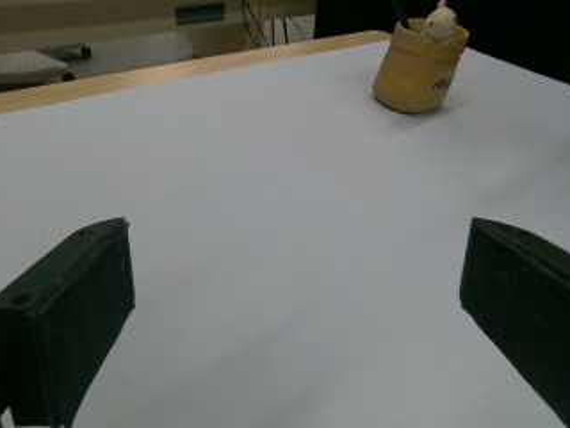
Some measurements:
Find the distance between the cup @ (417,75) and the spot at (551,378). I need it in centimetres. Roughly 37 cm
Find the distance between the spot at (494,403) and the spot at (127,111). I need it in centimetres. Roughly 36 cm
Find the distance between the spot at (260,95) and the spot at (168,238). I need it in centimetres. Roughly 23 cm
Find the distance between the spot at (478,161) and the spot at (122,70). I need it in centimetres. Roughly 186 cm
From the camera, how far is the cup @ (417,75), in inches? Roughly 16 in
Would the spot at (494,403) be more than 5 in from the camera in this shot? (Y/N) Y
